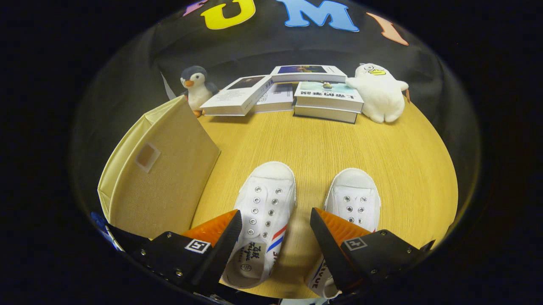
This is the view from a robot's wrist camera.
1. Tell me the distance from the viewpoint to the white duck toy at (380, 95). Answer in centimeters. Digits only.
23.8
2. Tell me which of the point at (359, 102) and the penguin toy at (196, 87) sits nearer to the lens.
point at (359, 102)
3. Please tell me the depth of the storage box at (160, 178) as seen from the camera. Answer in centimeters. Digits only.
15.8
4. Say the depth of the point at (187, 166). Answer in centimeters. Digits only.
21.9
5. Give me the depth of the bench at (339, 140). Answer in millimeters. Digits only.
286
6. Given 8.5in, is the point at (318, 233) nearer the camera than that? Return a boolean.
True
